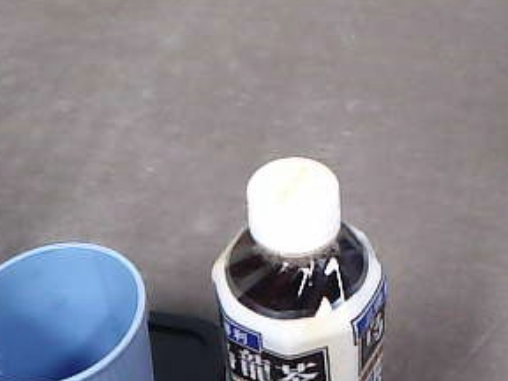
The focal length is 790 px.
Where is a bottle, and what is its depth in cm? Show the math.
Location: (298, 281)
Edges: (226, 363), (382, 341)
Apparent span = √((382 − 226)² + (363 − 341)²) = 158 px
True span ≈ 5.7 cm
Depth = focal length × true span / apparent span = 790 × 5.7 / 158 = 28.5 cm
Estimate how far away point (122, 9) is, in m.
0.714
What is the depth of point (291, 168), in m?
0.262
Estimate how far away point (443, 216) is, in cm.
52.5
